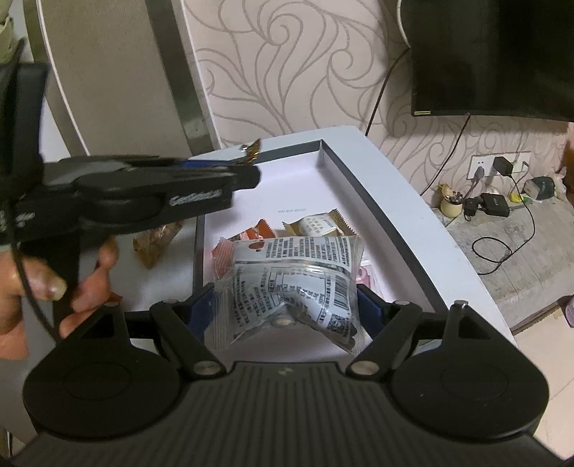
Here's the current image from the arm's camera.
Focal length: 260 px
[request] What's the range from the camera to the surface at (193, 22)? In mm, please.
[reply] Depth: 397 mm.
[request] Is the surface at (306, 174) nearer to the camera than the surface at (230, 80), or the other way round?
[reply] The surface at (306, 174) is closer.
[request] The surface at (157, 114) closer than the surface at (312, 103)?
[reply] Yes.
